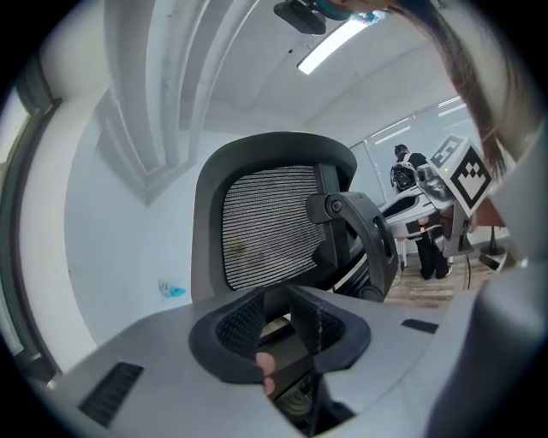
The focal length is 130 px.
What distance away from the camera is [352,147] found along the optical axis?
6.826 feet

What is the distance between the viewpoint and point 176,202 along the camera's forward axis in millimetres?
998

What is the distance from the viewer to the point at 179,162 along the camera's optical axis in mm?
996

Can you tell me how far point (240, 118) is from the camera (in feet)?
4.792

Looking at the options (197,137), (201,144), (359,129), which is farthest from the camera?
(359,129)

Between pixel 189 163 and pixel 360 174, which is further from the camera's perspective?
pixel 360 174

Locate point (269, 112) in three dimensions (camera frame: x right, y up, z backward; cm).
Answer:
(-8.2, 150.5, -149.4)

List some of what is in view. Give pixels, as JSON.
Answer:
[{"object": "mesh backrest", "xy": [265, 227]}, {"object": "person", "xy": [427, 255]}]

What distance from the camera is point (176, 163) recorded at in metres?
0.980

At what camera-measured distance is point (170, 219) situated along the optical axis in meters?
0.959

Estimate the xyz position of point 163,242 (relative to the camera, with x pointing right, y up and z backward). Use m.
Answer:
(-0.968, -0.195, -0.903)

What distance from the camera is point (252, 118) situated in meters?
1.520

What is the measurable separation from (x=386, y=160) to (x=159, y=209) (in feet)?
10.311

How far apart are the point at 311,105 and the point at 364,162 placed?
137.4 cm

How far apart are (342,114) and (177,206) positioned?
2.490 m

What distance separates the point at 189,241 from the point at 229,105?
5.398ft

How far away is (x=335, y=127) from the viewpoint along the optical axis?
177.8cm

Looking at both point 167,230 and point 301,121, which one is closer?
point 167,230
